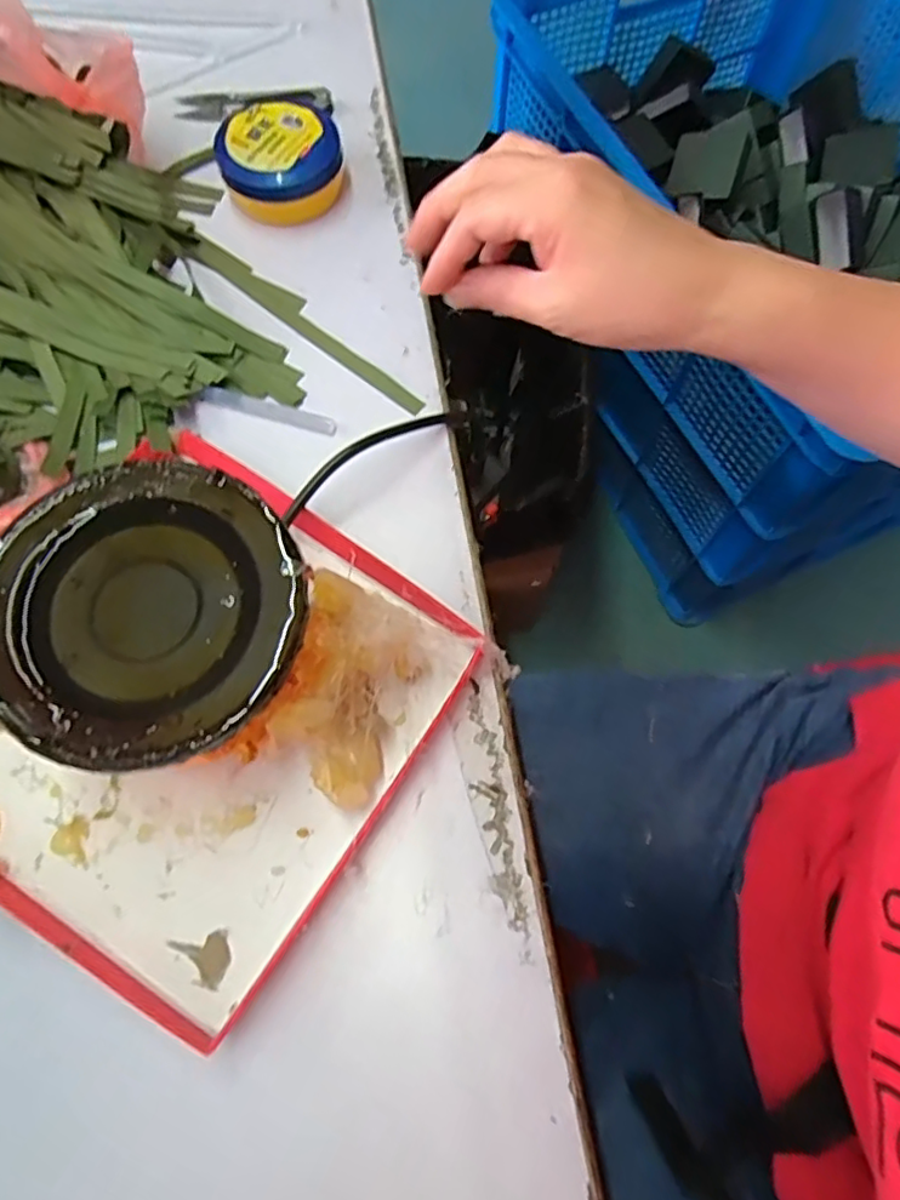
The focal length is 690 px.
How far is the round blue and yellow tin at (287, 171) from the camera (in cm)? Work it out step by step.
Edge pixels: (215, 160), (344, 160)
Actual span ≈ 7.8 cm
Span in pixels = 344 - 215 = 129 px
Depth = focal length * actual span / span in pixels = 690 * 7.8 / 129 = 41.7 cm
